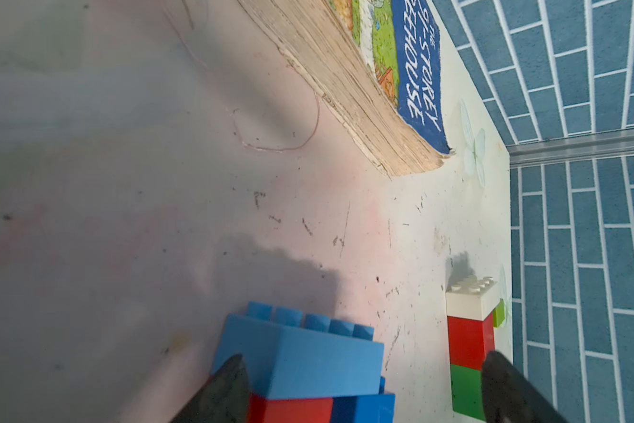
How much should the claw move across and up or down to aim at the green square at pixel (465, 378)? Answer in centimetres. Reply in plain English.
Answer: 8.5 cm to the right and 17.6 cm down, then it's aligned.
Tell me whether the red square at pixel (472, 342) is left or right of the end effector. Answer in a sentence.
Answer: That's right.
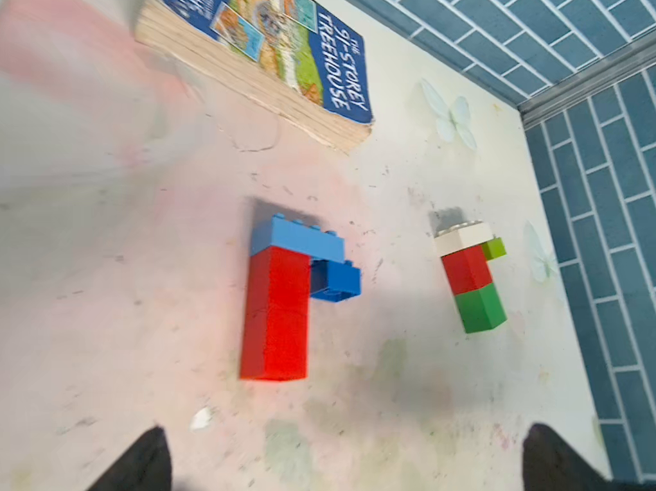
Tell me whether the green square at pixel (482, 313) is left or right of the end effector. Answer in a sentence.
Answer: That's right.
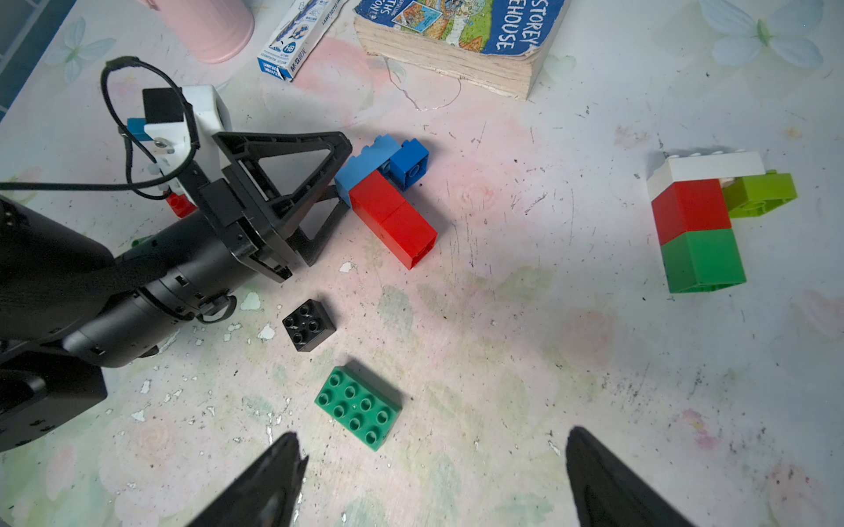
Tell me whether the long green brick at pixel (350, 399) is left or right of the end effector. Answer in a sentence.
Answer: That's left.
